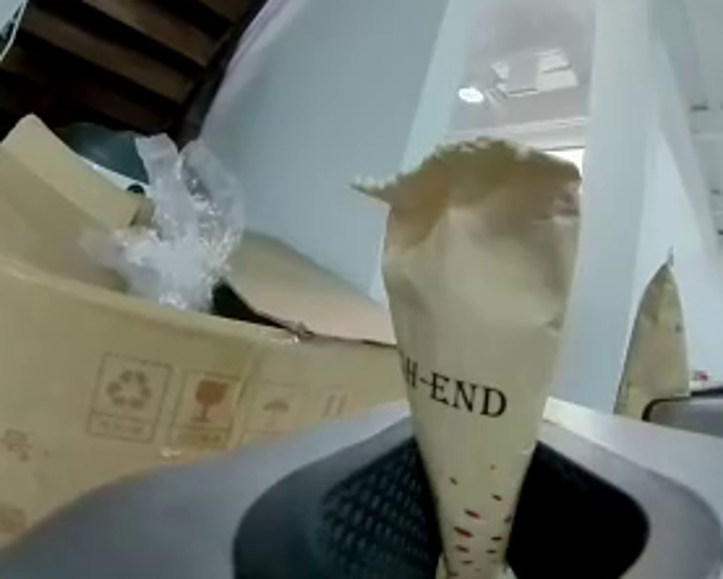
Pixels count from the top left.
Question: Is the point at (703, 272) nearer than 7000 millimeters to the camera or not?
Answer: Yep.

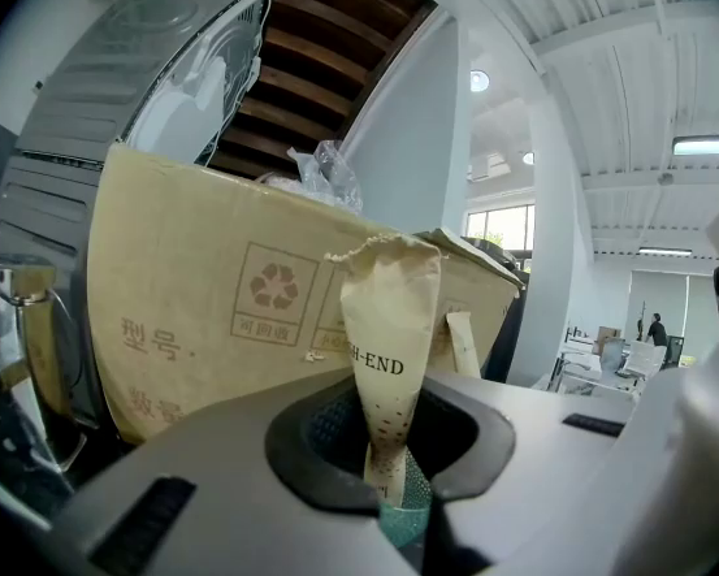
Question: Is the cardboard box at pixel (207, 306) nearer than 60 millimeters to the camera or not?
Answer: Nope.

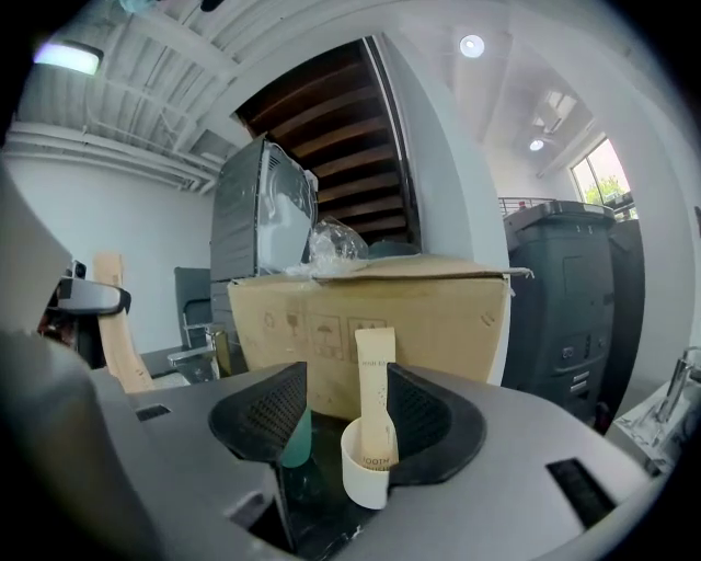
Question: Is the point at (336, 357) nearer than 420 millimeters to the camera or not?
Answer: Yep.

